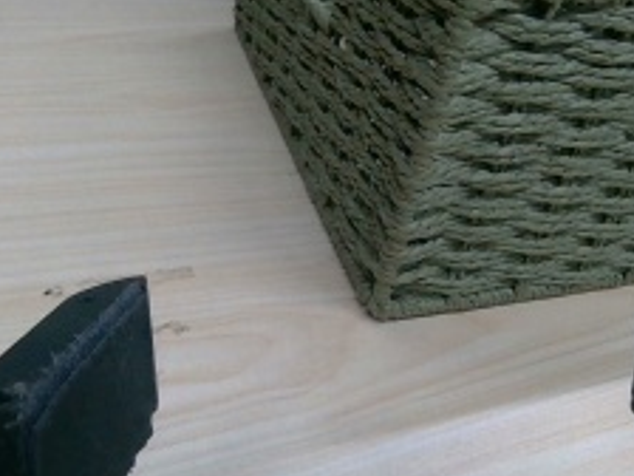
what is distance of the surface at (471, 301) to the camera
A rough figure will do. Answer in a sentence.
The camera is separated from the surface at (471, 301) by 24 centimeters.

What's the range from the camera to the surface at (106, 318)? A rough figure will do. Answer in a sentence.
The distance between the lens and the surface at (106, 318) is 8 centimeters.

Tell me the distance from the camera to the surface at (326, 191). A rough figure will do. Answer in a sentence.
The estimated depth of the surface at (326, 191) from the camera is 26 centimeters.

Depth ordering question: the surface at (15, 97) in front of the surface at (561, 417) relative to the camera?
nope

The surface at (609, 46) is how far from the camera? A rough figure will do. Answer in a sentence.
The estimated depth of the surface at (609, 46) from the camera is 18 centimeters.

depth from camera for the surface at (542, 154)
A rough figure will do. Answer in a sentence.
The z-distance from the camera to the surface at (542, 154) is 20 centimeters.

